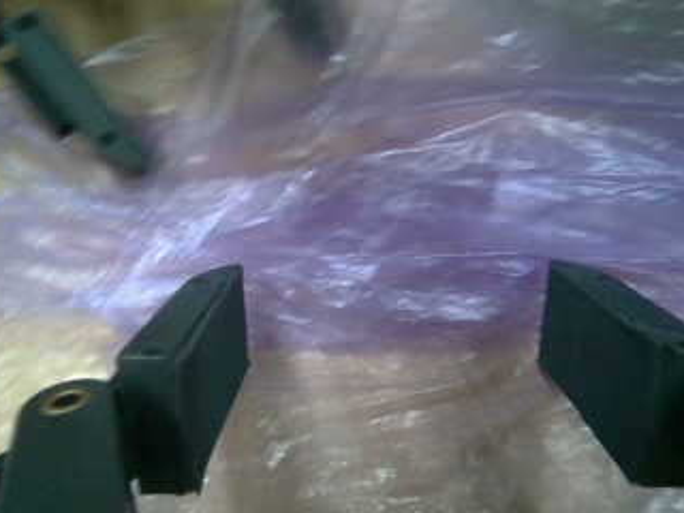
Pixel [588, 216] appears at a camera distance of 14 cm.
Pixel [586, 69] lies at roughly 16 cm from the camera.
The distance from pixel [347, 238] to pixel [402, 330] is 3 cm.
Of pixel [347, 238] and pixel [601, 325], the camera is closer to pixel [601, 325].
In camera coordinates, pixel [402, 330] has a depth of 14 cm.
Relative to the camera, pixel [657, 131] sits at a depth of 15 cm.
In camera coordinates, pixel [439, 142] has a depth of 15 cm.
